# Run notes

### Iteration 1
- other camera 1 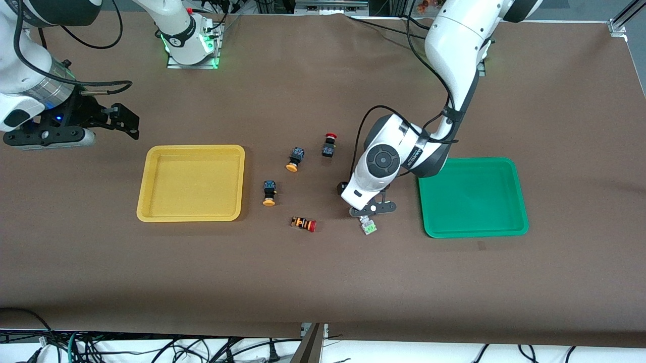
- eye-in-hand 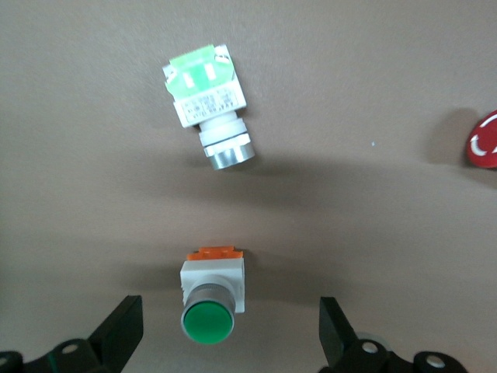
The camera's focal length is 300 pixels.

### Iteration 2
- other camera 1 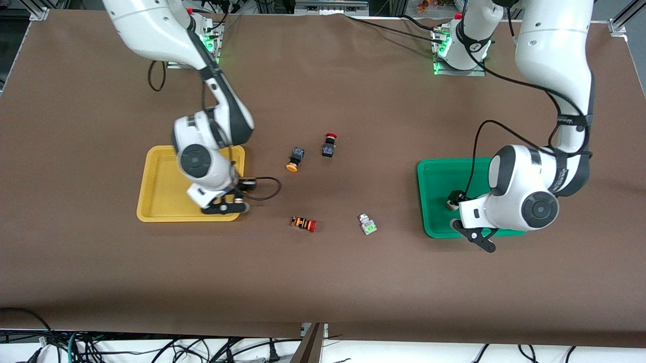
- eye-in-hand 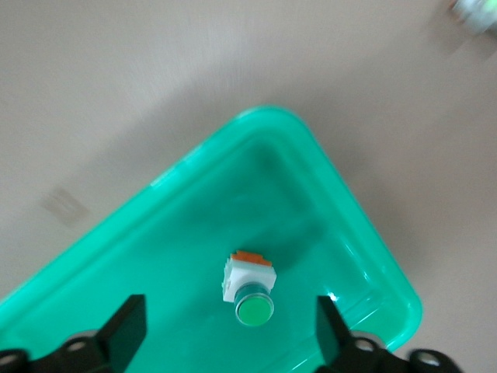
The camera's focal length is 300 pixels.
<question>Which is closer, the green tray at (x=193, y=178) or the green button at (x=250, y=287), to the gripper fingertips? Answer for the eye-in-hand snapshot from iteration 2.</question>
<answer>Closest is the green button.</answer>
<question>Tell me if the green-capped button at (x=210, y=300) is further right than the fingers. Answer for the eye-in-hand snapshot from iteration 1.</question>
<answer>No.</answer>
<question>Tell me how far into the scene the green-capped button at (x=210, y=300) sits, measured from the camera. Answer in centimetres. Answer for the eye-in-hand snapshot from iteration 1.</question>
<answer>About 15.5 centimetres.</answer>
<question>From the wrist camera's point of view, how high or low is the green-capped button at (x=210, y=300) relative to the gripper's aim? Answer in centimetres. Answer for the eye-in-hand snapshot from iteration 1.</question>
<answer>0.6 centimetres up.</answer>
